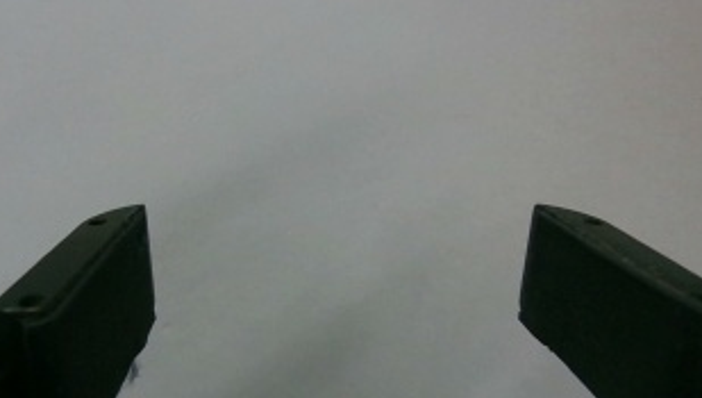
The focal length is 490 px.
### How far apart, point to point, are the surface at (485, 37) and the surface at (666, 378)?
16.9 centimetres

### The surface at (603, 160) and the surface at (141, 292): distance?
16.3 centimetres

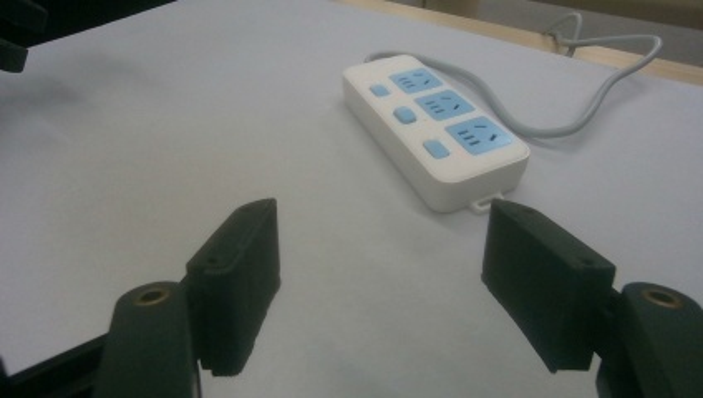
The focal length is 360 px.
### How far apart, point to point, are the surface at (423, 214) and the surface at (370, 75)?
13.9 centimetres

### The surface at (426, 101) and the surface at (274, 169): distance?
12.6 centimetres

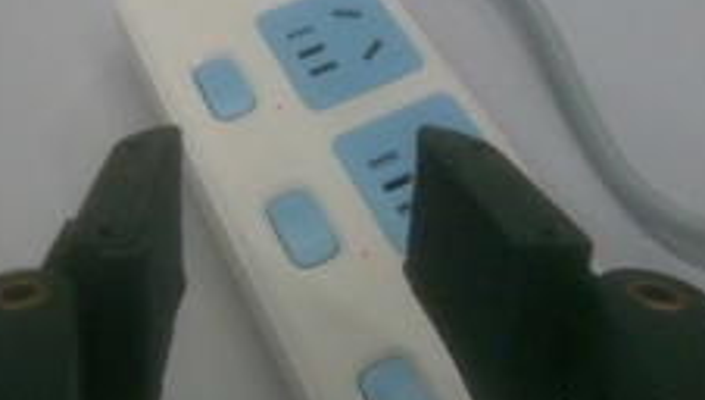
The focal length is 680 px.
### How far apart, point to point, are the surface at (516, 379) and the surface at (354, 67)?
10.9 centimetres

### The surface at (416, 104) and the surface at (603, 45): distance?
8.7 centimetres

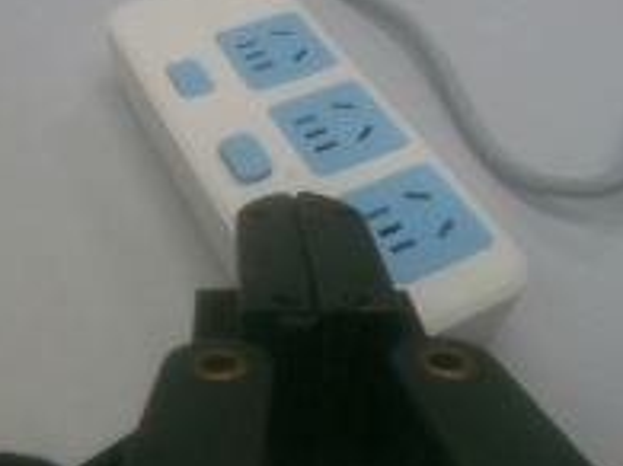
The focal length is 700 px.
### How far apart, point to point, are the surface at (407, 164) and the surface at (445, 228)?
2.5 centimetres

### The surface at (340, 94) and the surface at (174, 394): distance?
17.7 centimetres

